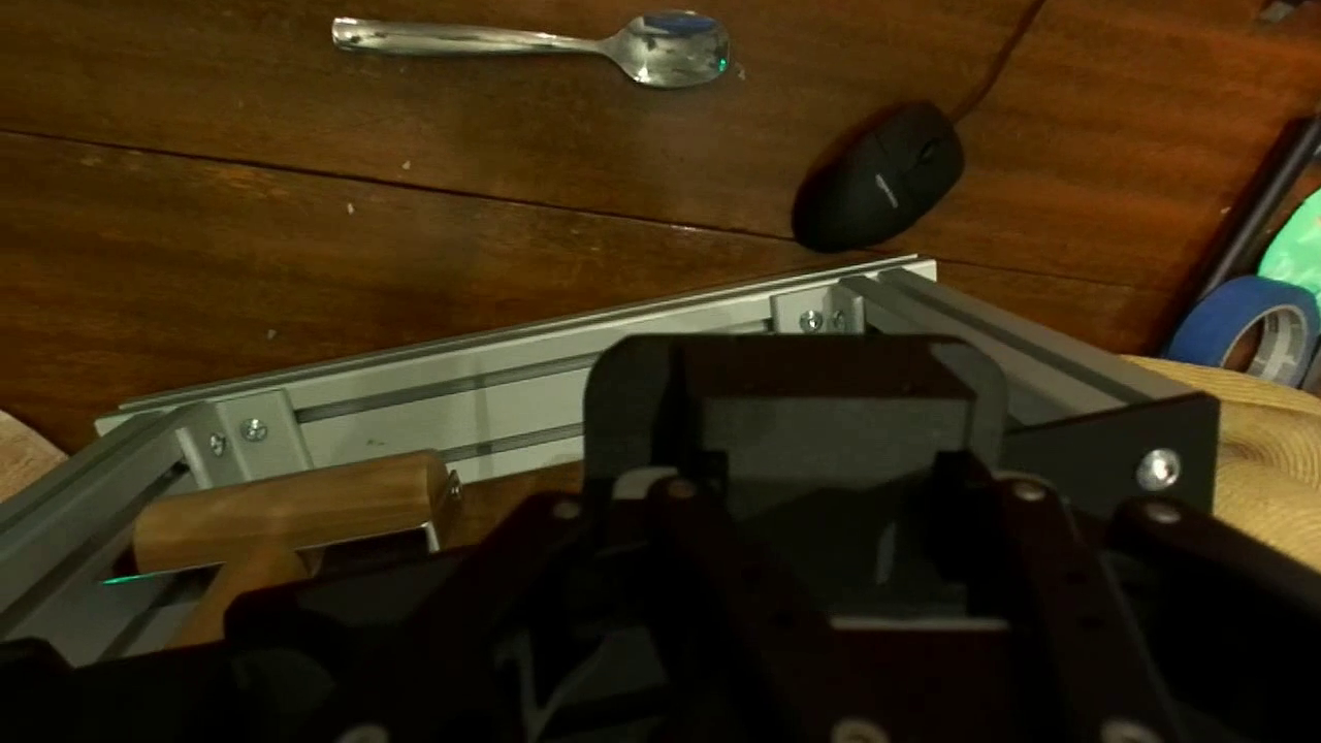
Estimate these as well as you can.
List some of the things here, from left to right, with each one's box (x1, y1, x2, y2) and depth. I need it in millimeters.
- aluminum frame: [0, 256, 1193, 665]; 430 mm
- wooden mallet: [133, 452, 461, 647]; 289 mm
- silver metal spoon: [332, 11, 730, 89]; 409 mm
- black computer mouse: [793, 101, 964, 252]; 432 mm
- blue tape roll: [1164, 276, 1321, 387]; 499 mm
- black rod: [1193, 116, 1321, 303]; 493 mm

